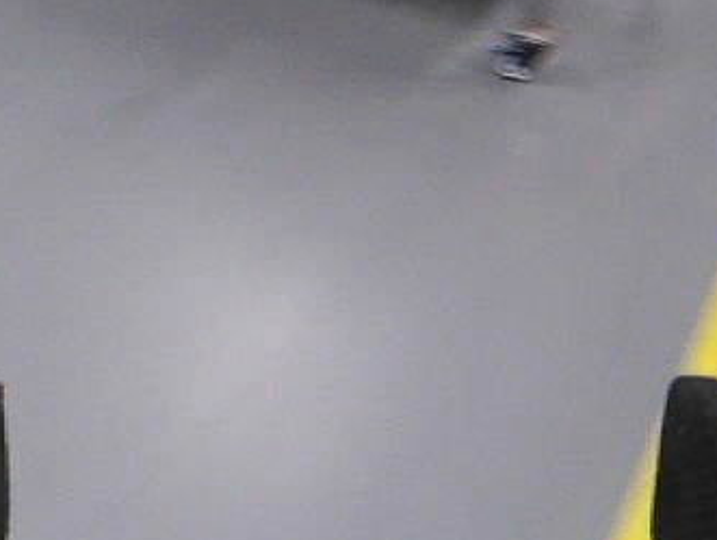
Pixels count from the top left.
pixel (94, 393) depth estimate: 1.45 m
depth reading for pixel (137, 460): 1.37 m
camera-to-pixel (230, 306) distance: 1.58 m
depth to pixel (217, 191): 1.78 m
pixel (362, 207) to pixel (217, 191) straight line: 0.24 m
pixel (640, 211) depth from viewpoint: 1.76 m
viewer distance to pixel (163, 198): 1.76 m
